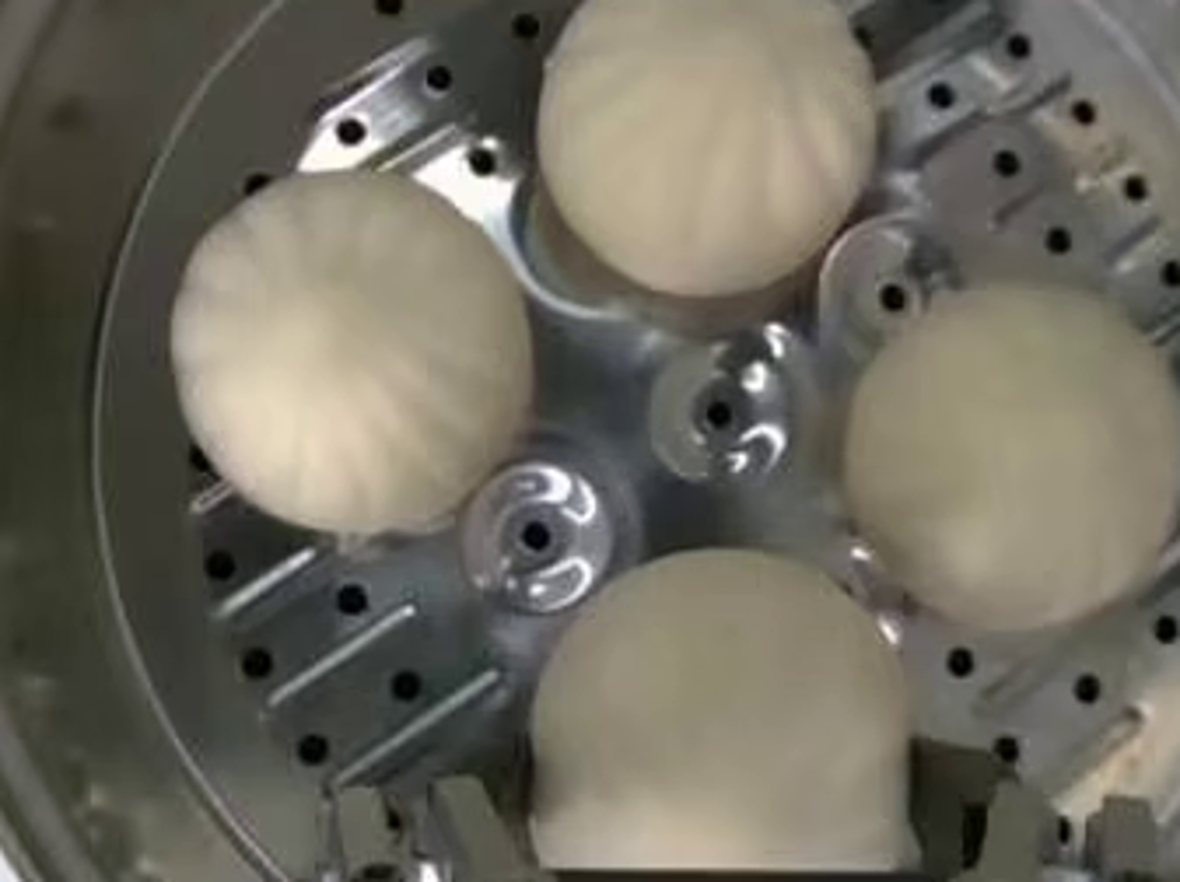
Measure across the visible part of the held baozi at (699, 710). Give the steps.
Physical size: about 7.5 cm
Endpoints: (533, 710), (908, 710)
Size in pixels = 908 - 533 = 375 px
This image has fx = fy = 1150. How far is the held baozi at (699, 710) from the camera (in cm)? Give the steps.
Distance from the camera = focal length * physical size / size in pixels = 1150 * 7.5 / 375 = 23.0 cm
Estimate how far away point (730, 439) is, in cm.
26.8
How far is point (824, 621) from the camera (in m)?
0.229
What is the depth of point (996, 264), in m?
0.275
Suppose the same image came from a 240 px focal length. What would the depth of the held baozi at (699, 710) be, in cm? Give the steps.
Distance from the camera = focal length * physical size / size in pixels = 240 * 7.5 / 375 = 4.8 cm
